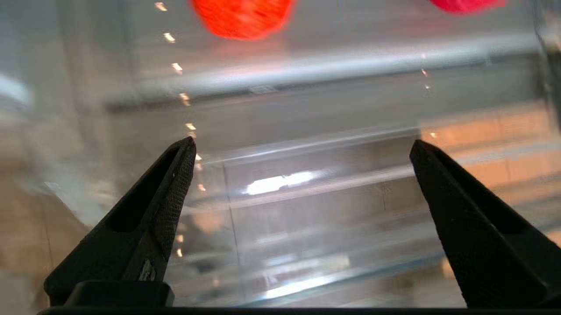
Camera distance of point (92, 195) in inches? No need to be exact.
10 inches
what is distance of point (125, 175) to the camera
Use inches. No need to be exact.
10 inches
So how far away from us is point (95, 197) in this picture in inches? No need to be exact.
10 inches
